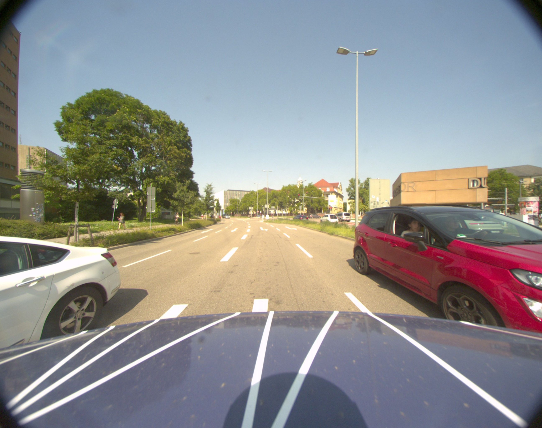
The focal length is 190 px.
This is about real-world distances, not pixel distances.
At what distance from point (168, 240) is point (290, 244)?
8.92 metres

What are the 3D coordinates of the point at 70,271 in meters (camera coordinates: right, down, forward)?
(-2.62, 0.72, 2.47)

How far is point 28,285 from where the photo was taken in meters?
2.03

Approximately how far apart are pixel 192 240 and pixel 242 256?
24.1 ft

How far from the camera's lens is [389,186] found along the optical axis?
10.2m

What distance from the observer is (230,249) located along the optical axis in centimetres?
943

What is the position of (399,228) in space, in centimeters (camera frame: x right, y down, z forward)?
(253, 25, 376)

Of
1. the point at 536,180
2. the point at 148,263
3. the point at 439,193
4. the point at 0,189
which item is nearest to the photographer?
the point at 148,263

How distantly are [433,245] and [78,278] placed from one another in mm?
5668

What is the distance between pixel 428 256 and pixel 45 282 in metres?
4.83

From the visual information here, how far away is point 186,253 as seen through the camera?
28.5ft

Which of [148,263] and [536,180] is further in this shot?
[536,180]

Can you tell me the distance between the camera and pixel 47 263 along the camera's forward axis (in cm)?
229

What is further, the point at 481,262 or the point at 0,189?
the point at 0,189

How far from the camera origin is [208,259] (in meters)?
7.43

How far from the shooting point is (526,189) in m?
73.3

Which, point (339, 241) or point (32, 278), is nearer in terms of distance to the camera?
point (32, 278)

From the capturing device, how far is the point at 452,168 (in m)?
25.9

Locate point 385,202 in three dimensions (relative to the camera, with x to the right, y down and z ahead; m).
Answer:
(6.06, -0.73, 10.18)

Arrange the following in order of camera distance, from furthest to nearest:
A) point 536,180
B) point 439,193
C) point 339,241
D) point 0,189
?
point 536,180 → point 439,193 → point 0,189 → point 339,241

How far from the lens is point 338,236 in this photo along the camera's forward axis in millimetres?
12073

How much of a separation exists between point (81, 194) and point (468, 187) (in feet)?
126

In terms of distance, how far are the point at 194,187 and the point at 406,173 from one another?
33.7 m
